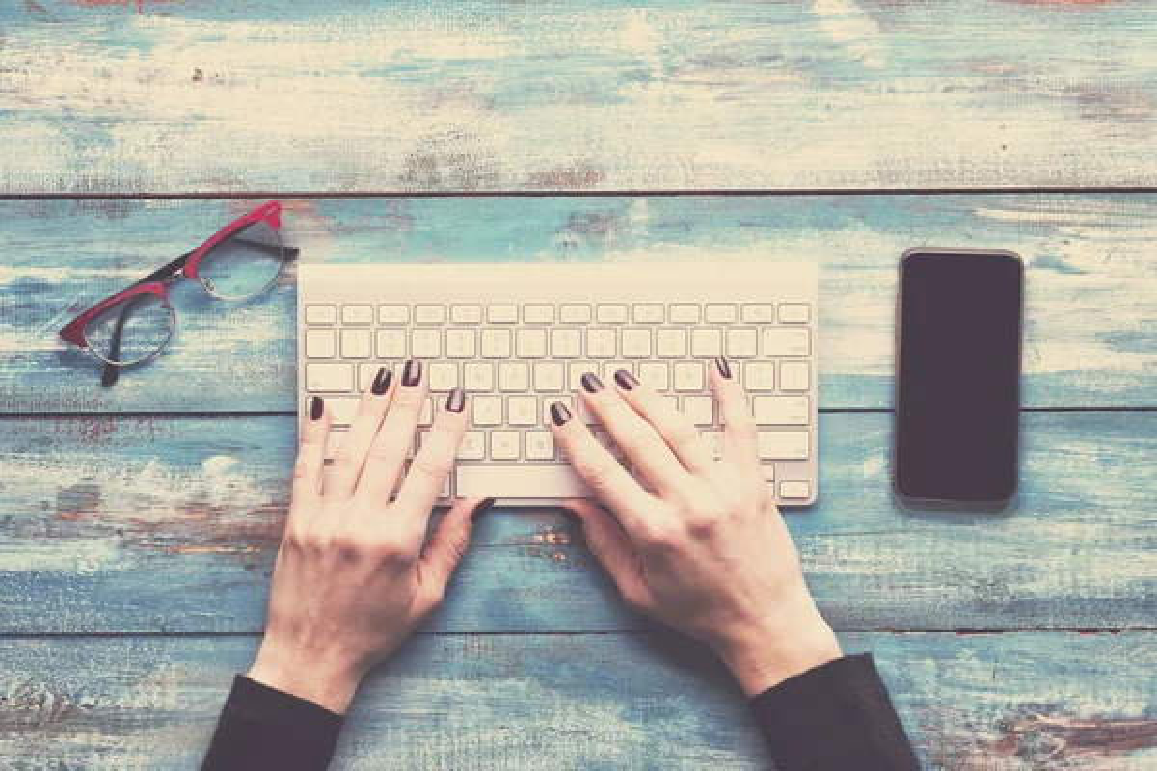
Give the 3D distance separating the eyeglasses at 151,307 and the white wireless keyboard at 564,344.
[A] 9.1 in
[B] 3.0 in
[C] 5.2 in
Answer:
A
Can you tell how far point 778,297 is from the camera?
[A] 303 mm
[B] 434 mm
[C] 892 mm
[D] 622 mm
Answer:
C
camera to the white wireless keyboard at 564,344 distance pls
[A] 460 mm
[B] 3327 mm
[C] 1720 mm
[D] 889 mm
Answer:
D
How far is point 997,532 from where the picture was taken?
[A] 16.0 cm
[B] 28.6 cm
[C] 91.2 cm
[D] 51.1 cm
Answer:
C
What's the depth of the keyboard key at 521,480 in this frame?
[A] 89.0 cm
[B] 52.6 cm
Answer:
A
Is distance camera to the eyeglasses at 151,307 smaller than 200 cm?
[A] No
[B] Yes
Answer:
B
